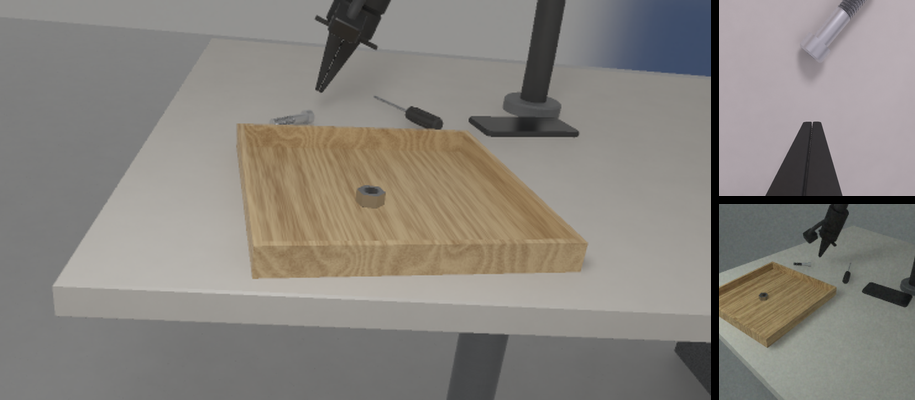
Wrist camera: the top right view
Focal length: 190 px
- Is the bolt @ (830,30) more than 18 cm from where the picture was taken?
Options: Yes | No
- No
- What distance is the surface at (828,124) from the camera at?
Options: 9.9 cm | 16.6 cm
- 16.6 cm
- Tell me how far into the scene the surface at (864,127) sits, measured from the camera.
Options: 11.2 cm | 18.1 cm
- 18.1 cm
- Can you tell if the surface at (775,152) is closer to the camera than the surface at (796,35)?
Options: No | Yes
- No
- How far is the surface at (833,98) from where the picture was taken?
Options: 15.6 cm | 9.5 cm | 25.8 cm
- 15.6 cm
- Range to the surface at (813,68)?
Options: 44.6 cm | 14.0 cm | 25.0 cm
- 14.0 cm
